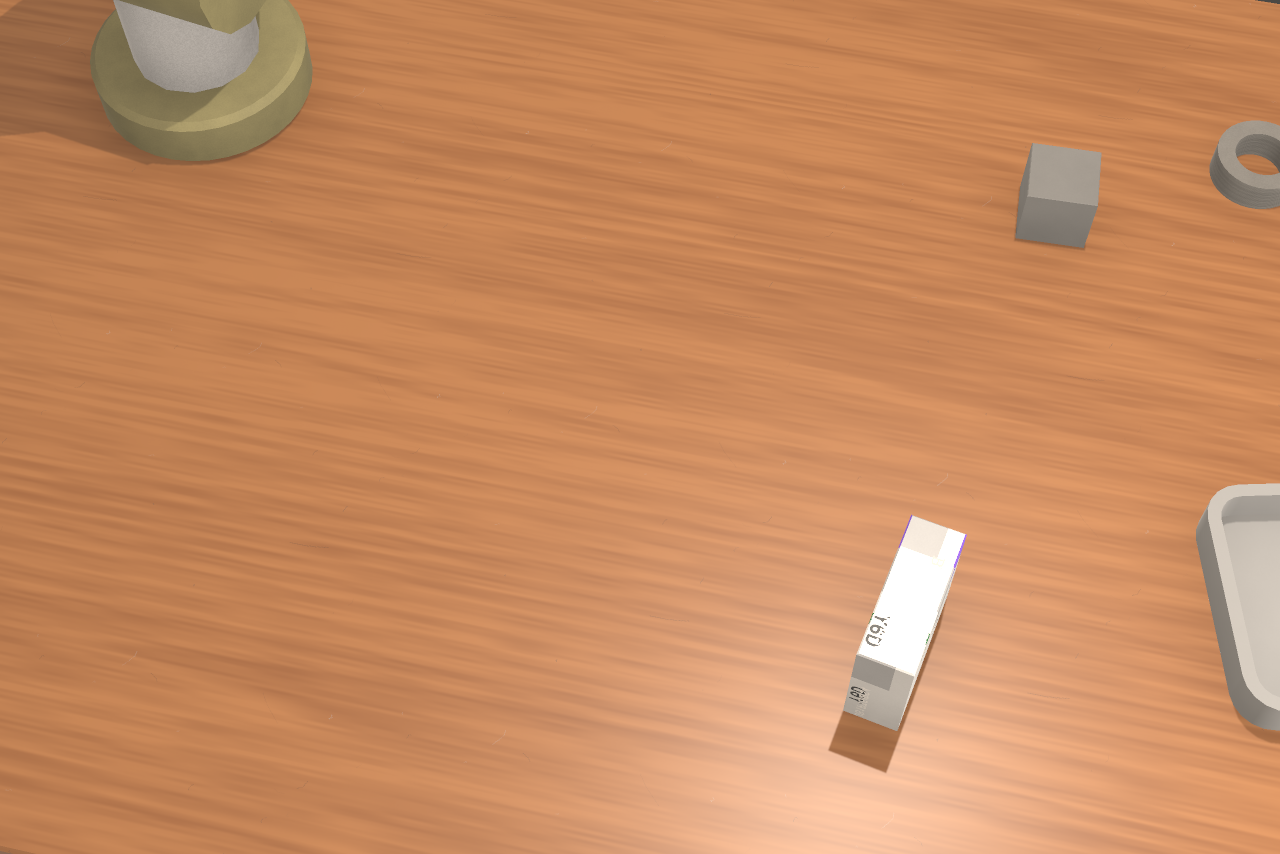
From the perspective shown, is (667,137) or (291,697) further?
(667,137)

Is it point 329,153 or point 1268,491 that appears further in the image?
point 329,153

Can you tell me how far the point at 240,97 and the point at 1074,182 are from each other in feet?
1.630

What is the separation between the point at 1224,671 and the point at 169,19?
2.241 feet

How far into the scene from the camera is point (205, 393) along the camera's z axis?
3.336 feet

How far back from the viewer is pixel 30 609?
0.947 m

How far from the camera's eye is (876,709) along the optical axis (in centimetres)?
89.8

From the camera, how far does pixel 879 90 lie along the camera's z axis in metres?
1.133

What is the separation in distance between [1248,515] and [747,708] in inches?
11.58

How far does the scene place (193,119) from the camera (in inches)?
42.38

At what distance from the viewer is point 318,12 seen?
3.836 ft

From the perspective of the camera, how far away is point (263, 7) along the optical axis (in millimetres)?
1124

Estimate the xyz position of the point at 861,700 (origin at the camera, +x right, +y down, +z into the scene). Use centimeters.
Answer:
(11.0, 13.6, 89.6)

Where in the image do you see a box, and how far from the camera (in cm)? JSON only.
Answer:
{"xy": [903, 622], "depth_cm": 86.4}

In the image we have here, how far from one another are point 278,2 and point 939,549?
21.67 inches

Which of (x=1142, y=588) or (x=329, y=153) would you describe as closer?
(x=1142, y=588)

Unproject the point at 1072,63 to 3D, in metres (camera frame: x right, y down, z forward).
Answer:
(0.274, -0.231, 1.144)

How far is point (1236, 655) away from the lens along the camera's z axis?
90.7 centimetres
